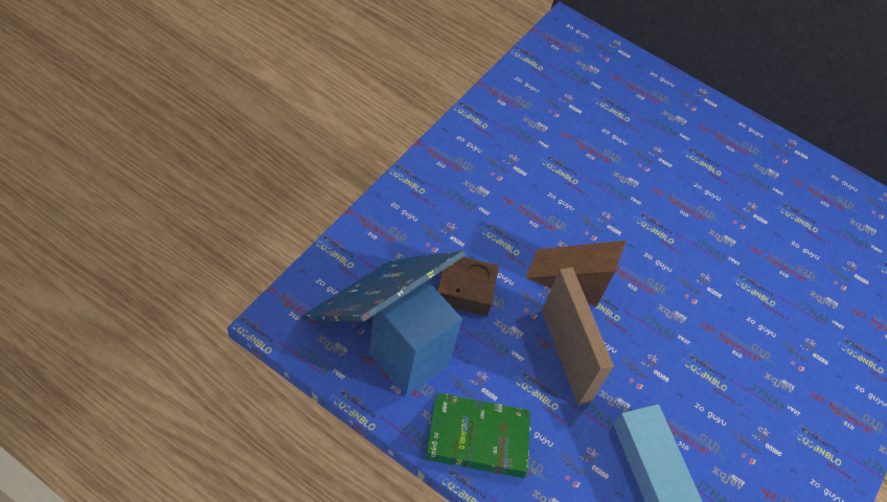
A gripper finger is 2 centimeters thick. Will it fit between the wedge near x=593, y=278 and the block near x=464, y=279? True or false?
true
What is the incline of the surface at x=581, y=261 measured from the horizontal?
~42°
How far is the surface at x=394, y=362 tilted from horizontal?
~90°
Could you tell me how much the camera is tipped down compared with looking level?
~56°
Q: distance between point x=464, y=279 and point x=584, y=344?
~20 centimeters
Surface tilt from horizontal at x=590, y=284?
~90°
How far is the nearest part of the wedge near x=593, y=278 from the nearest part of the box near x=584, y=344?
~3 centimeters
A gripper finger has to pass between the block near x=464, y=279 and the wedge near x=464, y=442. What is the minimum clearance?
~13 centimeters
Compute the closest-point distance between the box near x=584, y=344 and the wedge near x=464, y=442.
~6 centimeters
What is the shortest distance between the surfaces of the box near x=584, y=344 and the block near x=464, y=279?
~7 centimeters
